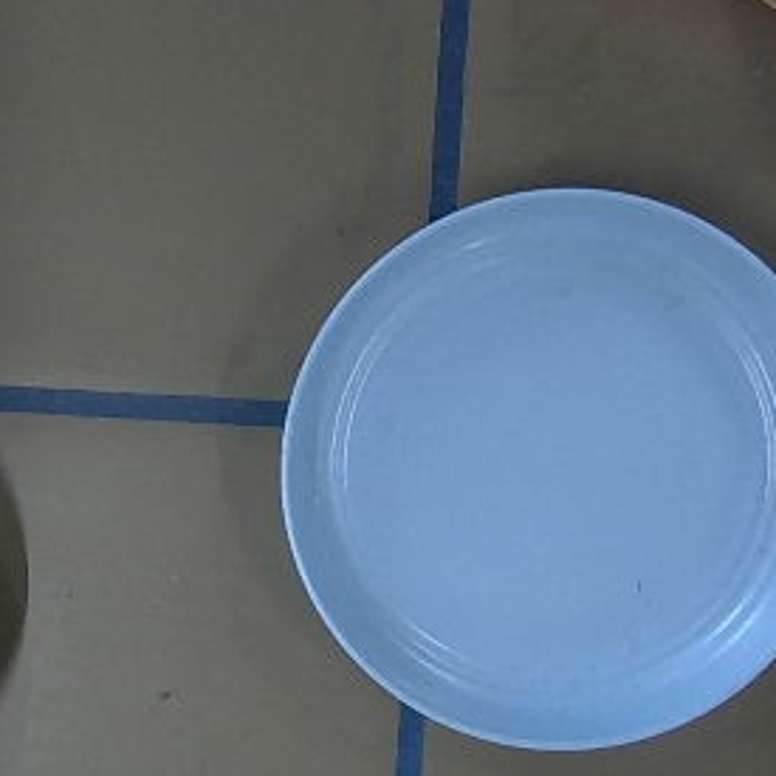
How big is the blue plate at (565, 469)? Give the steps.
Physical span ≈ 20.2 cm
Edges: (365, 670), (766, 269)
Apparent span = sqrt((766 - 365)^2 + (670 - 269)^2) = 567 px
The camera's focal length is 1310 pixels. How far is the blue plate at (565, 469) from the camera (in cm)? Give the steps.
Depth = focal length * physical span / apparent span = 1310 * 20.2 / 567 = 46.7 cm
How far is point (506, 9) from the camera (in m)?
0.472
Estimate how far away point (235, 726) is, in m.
0.499
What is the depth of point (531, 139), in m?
0.477
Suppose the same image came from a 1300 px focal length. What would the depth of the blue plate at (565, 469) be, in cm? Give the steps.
Depth = focal length * physical span / apparent span = 1300 * 20.2 / 567 = 46.3 cm
